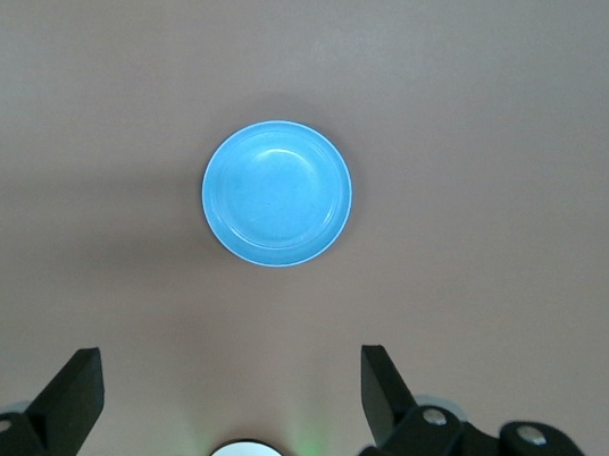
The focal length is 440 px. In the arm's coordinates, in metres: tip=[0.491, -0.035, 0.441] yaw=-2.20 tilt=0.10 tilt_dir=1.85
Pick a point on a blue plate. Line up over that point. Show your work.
Blue plate: at (276, 184)
Where the gripper would land: (268, 175)
Offset right in the image ≈ 0.012 m
Offset up in the image ≈ -0.013 m
Image right, in the arm's axes = (cos(yaw), sin(yaw)) = (cos(-2.20), sin(-2.20)) = (-0.589, -0.808)
Image up, in the arm's axes = (-sin(yaw), cos(yaw)) = (0.808, -0.589)
Move = offset right × image right + offset up × image up = 0.012 × (-0.589, -0.808) + (-0.013) × (0.808, -0.589) = (-0.018, -0.002) m
Goal = tip + move = (0.491, -0.035) + (-0.018, -0.002) = (0.473, -0.037) m
Distance to move = √((-0.018)² + (-0.002)²) = 0.018 m
Lined up before moving (within 0.02 m)? 0.018 < 0.02, so yes
